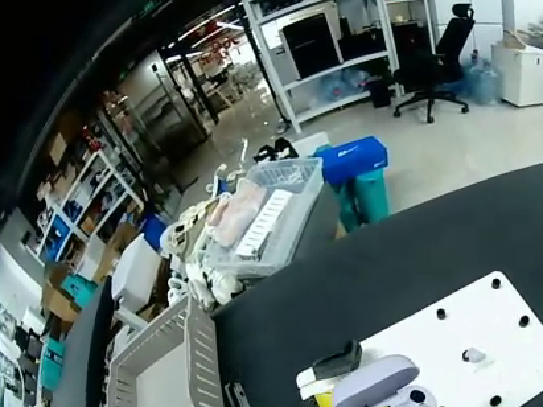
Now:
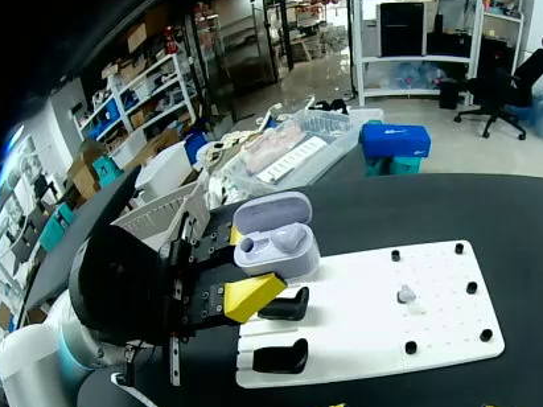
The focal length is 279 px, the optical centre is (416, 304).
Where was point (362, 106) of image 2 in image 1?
[301, 133]
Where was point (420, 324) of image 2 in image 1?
[494, 374]
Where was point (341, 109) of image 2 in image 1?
[287, 147]
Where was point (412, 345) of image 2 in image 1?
[497, 399]
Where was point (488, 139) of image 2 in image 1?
[434, 123]
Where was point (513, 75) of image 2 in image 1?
[435, 54]
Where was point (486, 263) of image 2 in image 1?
[525, 289]
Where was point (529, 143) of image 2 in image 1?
[474, 113]
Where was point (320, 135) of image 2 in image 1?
[281, 186]
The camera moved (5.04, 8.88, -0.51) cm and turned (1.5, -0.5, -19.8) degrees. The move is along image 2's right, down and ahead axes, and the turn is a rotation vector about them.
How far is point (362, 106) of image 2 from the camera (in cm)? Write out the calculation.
In image 1: (301, 133)
Lens distortion: too large to triangulate
Depth by eye ≈ 239.9 cm
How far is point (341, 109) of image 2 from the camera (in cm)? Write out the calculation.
In image 1: (287, 147)
Lens distortion: too large to triangulate
Depth by eye ≈ 102.5 cm
